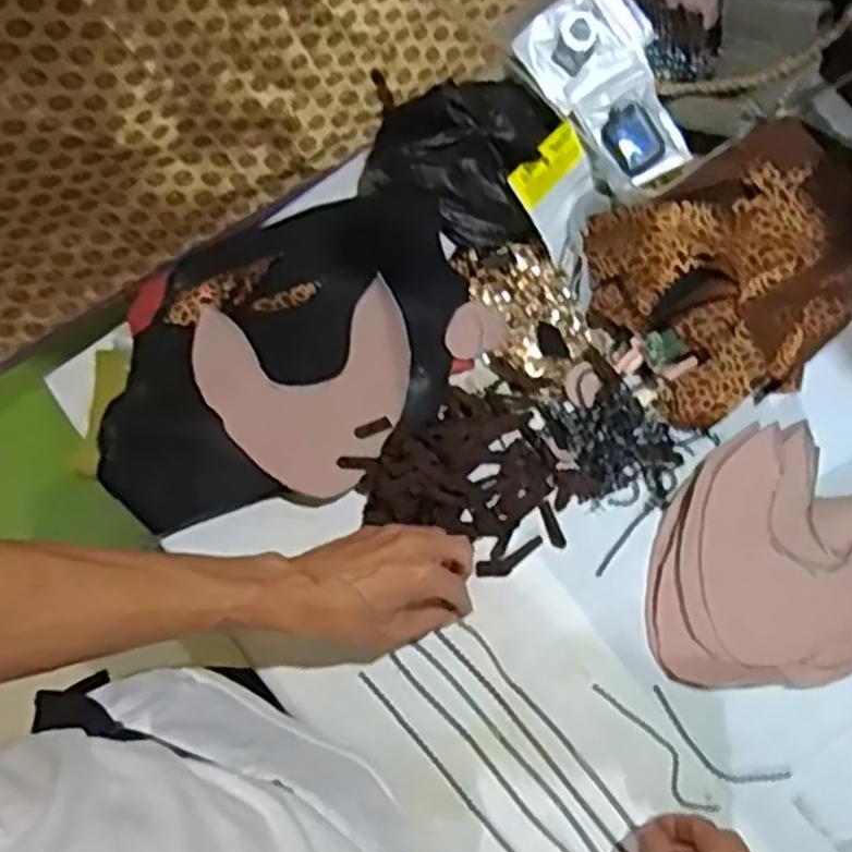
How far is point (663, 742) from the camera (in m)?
0.649
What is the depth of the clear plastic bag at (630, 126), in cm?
69.9
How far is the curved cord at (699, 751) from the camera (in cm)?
66.4
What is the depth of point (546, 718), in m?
0.654
